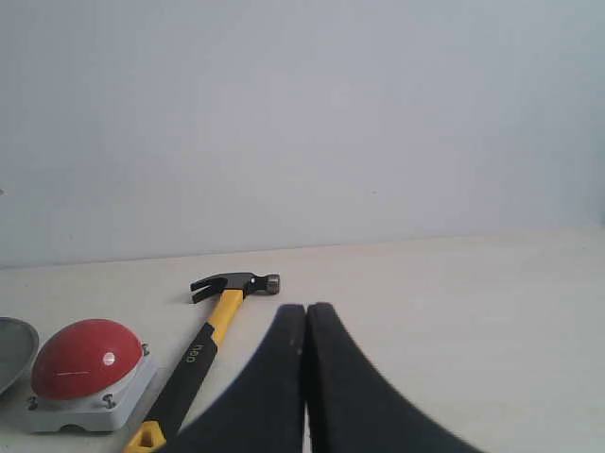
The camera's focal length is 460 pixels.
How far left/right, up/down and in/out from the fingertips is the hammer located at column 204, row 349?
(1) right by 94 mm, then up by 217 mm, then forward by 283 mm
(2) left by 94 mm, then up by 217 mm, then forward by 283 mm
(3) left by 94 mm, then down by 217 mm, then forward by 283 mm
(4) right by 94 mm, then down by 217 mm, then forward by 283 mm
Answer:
3
